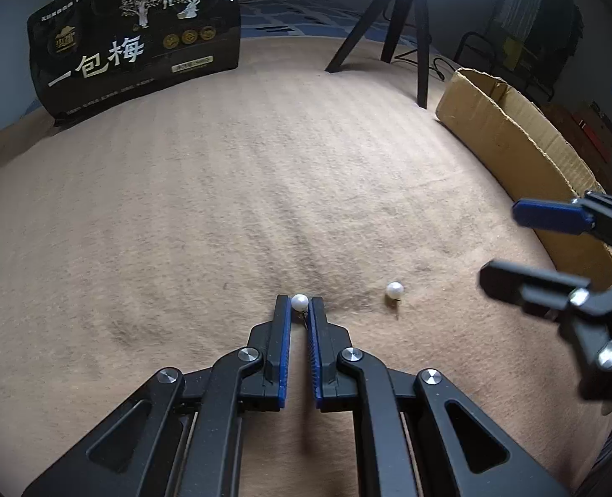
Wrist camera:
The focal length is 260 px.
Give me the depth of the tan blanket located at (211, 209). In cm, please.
Around 14.1 cm.
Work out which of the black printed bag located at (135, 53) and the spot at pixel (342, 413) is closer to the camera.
The spot at pixel (342, 413) is closer.
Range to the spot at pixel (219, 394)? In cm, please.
I'd say 6.0 cm.
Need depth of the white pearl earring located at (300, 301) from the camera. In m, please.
0.118 m, roughly.
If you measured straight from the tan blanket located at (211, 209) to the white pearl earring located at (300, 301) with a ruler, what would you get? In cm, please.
Estimated: 7.4 cm.
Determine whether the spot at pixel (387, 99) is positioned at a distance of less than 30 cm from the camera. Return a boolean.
true
